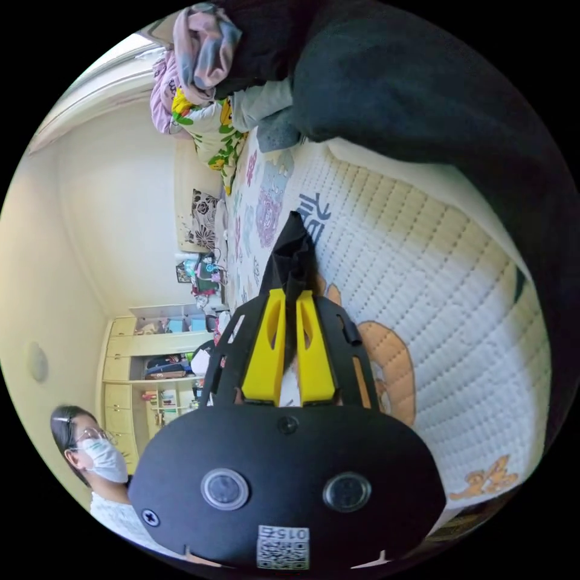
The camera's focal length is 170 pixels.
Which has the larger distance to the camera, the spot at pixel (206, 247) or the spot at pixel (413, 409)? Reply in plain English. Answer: The spot at pixel (206, 247) is further away.
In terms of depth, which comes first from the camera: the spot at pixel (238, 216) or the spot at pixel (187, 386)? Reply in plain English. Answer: The spot at pixel (238, 216) is nearer.
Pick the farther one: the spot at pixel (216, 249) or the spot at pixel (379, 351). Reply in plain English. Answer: The spot at pixel (216, 249) is the farther one.
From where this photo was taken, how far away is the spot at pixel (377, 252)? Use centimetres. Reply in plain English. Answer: It's about 10.5 centimeters away.
